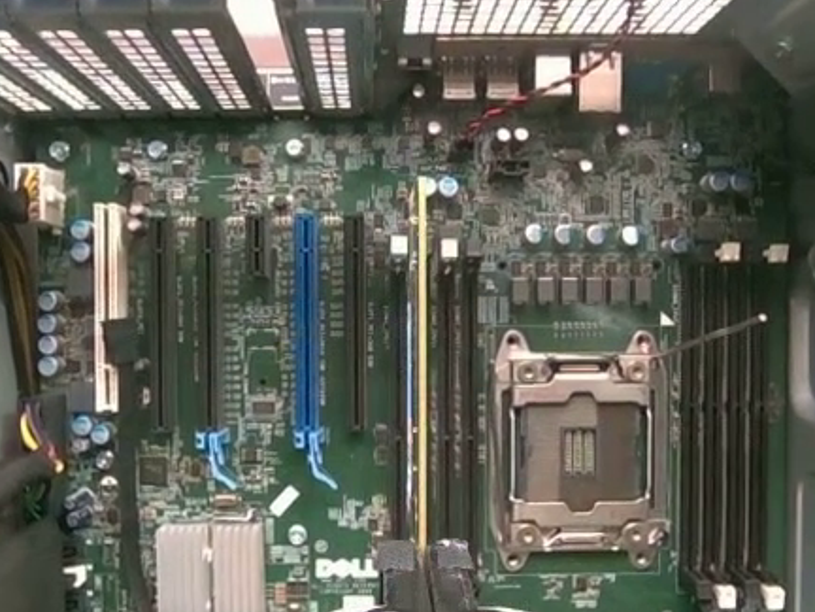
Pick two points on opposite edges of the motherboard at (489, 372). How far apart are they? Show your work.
Real size ≈ 32.2 cm
Endpoints: (47, 381), (784, 367)
Apparent size = √((784 − 47)² + (381 − 367)²) = 737 px
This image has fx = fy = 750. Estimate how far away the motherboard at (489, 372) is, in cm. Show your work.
Depth = focal length × real size / apparent size = 750 × 32.2 / 737 = 32.8 cm
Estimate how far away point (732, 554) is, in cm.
32.0
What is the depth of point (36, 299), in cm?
31.4
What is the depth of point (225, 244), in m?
0.32
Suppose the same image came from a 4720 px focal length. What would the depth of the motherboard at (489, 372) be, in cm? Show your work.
Depth = focal length × real size / apparent size = 4720 × 32.2 / 737 = 206.2 cm
